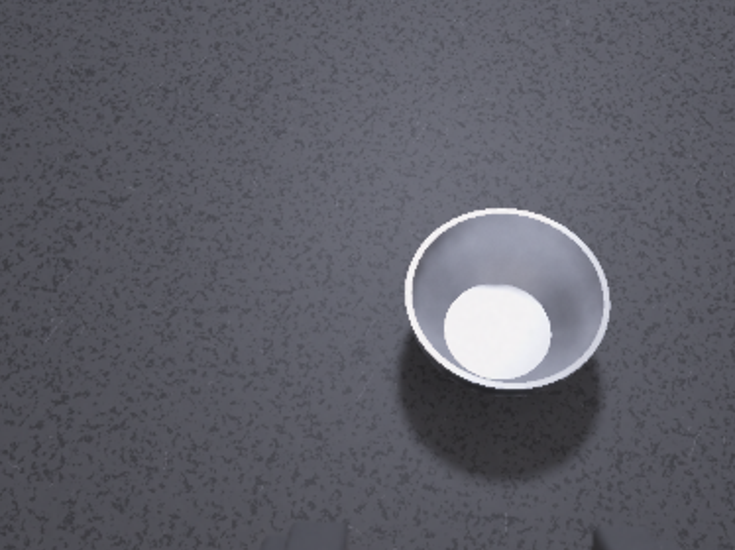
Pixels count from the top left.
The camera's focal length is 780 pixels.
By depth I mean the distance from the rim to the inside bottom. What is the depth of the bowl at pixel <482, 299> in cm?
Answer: 3.8
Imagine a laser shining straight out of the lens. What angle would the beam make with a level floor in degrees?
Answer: 60
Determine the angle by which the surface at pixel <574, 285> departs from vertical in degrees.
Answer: 24
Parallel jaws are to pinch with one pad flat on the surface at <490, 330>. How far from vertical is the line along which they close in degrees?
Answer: 0
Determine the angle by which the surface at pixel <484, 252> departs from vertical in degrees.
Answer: 30
